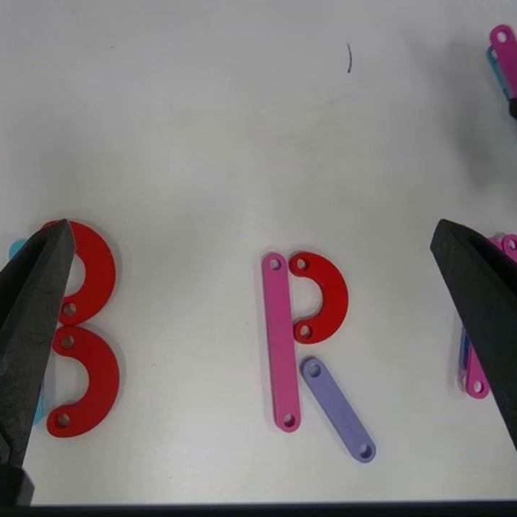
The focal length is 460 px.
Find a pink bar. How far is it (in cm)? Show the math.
Pixel: (274, 271)
Endpoints: (273, 253), (288, 432)
Apparent size = sqrt((288 - 273)**2 + (432 - 253)**2) = 180 px
Physical size ~ 13.2 cm
Depth = focal length * physical size / apparent size = 460 * 13.2 / 180 = 33.7 cm
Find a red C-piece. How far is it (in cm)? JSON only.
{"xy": [316, 327], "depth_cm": 34.9}
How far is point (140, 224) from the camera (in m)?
0.34
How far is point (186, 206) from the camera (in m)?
0.35
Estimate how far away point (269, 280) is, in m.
0.35
